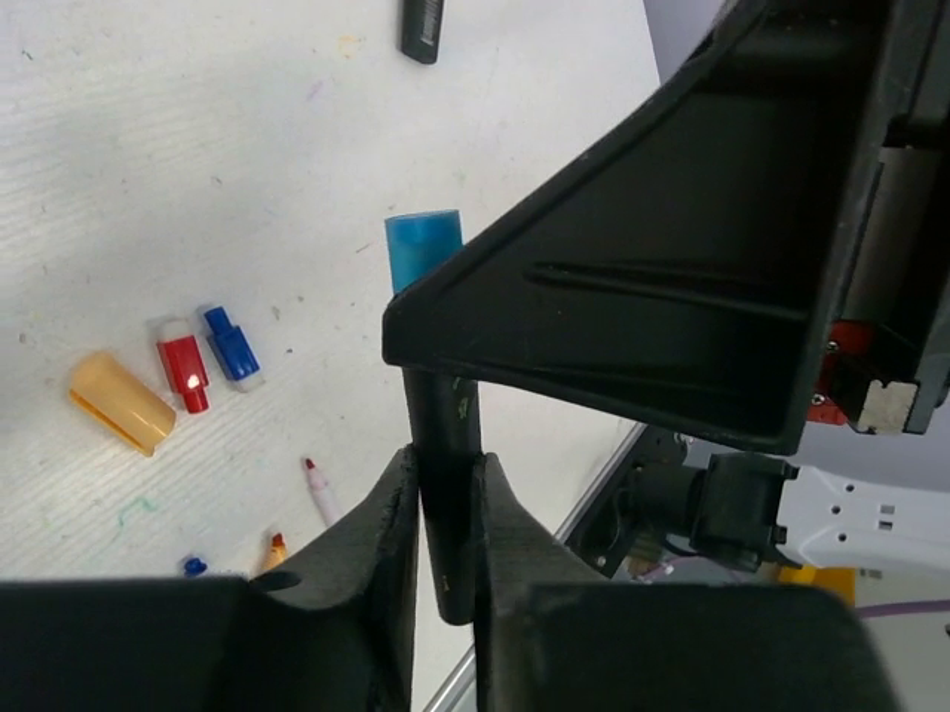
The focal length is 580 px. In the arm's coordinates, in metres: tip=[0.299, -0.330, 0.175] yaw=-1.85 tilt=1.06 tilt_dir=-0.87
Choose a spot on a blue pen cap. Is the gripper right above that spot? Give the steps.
Blue pen cap: at (229, 344)
Spot straight below the gripper: (207, 403)
Offset right in the picture ~ 0.006 m
Offset up in the picture ~ 0.027 m
Picture right, in the arm's axes = (cos(yaw), sin(yaw)) = (cos(-1.85), sin(-1.85)) = (-0.276, -0.961)
Picture up, in the arm's axes = (-sin(yaw), cos(yaw)) = (0.961, -0.276)
Move = offset right * picture right + offset up * picture up = 0.006 * (-0.276, -0.961) + 0.027 * (0.961, -0.276) = (0.024, -0.013) m
Goal = tip + move = (0.299, -0.330) + (0.024, -0.013) = (0.323, -0.343) m
Distance to move = sqrt(0.024**2 + (-0.013)**2) = 0.027 m
Lined up (within 0.02 m)? 0.027 >= 0.02, so no
